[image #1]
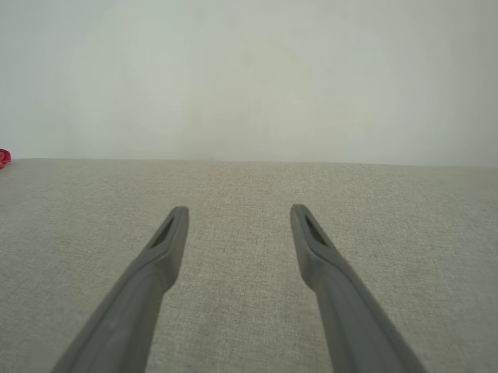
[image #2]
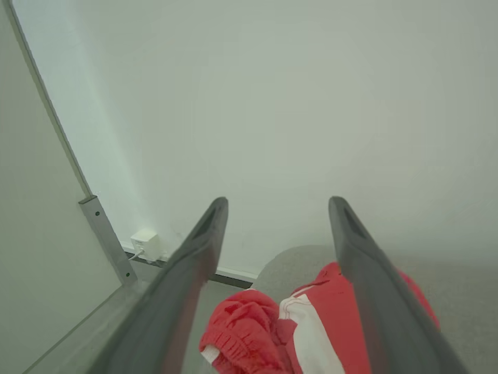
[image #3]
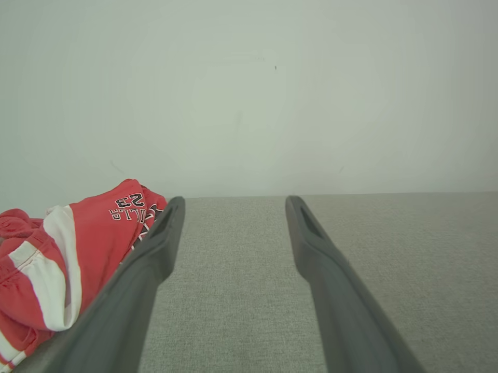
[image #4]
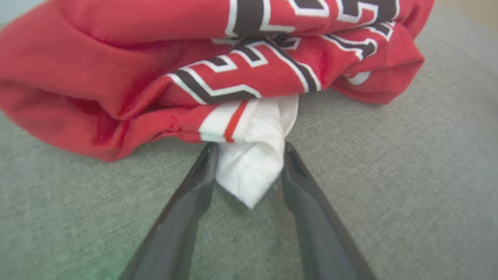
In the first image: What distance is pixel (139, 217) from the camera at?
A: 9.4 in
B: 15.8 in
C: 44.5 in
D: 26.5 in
A: 9.4 in

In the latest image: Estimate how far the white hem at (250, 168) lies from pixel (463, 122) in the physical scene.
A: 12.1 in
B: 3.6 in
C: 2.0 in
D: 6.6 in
D: 6.6 in

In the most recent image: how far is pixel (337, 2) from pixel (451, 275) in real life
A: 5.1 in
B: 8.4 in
A: 5.1 in

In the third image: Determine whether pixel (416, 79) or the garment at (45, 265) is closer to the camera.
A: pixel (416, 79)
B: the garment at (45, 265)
B: the garment at (45, 265)

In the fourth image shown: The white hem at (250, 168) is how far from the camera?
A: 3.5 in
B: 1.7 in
A: 3.5 in

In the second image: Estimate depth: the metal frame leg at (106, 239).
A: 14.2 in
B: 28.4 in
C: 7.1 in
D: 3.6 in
B: 28.4 in

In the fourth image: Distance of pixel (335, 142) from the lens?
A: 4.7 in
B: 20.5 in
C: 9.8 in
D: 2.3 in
A: 4.7 in

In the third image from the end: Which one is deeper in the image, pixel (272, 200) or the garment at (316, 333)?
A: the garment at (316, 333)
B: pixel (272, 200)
B: pixel (272, 200)

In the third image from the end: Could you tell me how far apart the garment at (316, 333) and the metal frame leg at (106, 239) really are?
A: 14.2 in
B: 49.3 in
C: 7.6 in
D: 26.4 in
D: 26.4 in

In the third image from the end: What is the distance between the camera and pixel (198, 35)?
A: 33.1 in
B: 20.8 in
B: 20.8 in

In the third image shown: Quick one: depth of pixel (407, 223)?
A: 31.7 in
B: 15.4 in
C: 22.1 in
B: 15.4 in

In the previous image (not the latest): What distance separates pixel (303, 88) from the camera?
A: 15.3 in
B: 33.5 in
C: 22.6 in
C: 22.6 in

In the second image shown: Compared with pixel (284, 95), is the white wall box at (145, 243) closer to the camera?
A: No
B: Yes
A: No

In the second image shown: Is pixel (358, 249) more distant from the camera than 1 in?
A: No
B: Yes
B: Yes

